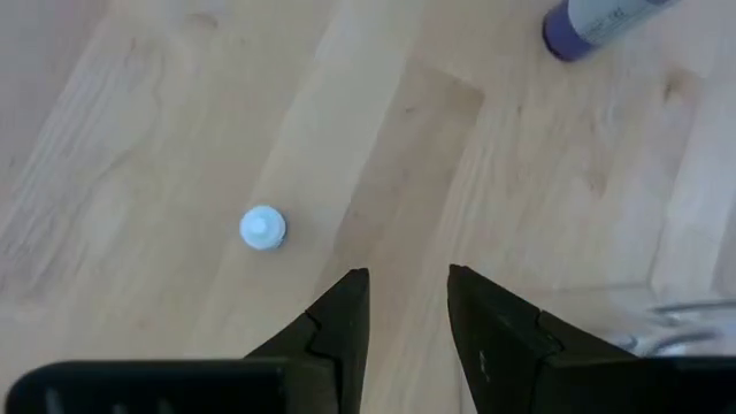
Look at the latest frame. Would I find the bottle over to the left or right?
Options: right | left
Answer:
right
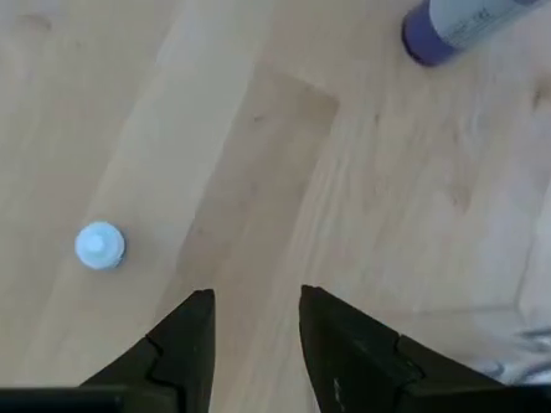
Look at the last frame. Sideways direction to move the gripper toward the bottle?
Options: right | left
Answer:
right
